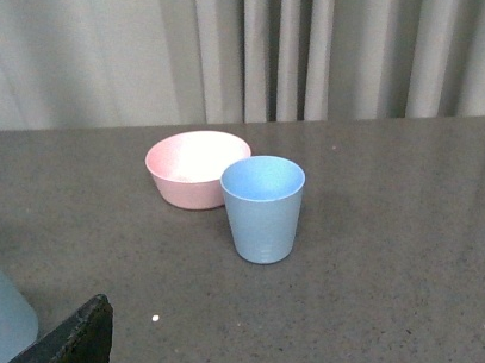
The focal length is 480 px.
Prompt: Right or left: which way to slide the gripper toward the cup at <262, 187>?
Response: Left.

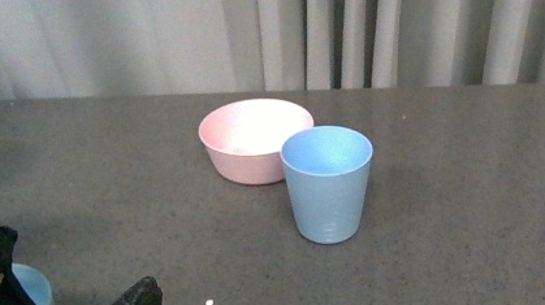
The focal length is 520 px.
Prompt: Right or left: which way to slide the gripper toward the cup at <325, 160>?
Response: Left.

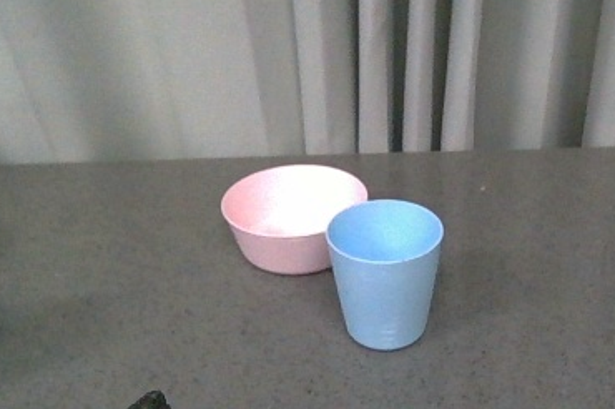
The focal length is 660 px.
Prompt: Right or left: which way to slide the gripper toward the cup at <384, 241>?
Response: Left.

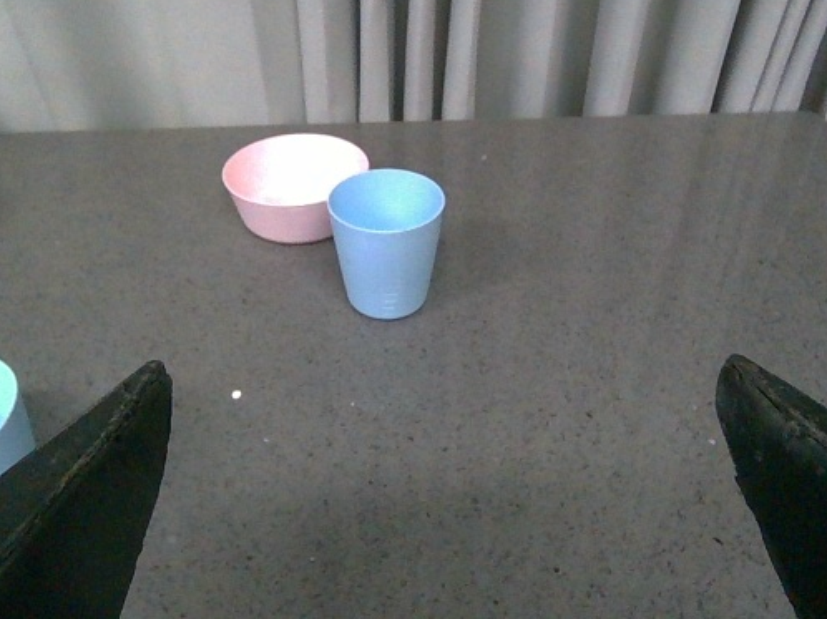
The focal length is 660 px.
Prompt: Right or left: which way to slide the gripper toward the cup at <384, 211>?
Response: Left.

